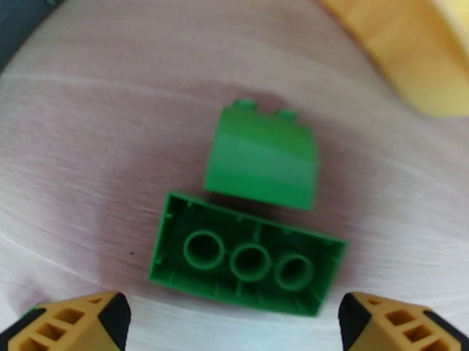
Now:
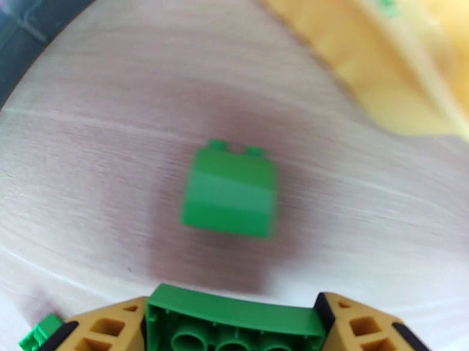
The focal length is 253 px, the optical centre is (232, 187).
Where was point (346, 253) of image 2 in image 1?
[376, 238]
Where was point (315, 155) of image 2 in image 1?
[347, 128]
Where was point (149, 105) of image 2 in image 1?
[166, 65]
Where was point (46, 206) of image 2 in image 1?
[40, 179]
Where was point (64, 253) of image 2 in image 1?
[56, 233]
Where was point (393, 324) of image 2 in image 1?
on the gripper
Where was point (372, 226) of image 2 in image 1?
[402, 210]
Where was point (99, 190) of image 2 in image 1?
[100, 159]
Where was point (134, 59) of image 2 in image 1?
[150, 19]
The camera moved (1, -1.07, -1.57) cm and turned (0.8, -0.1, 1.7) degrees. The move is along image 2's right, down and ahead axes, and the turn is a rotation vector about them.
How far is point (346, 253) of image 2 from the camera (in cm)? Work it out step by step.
In image 1: (376, 238)
Lens distortion: too large to triangulate
Estimated depth ~ 11.9 cm
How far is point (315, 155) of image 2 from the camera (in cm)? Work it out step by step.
In image 1: (347, 128)
Lens distortion: too large to triangulate
Estimated depth ~ 11.6 cm
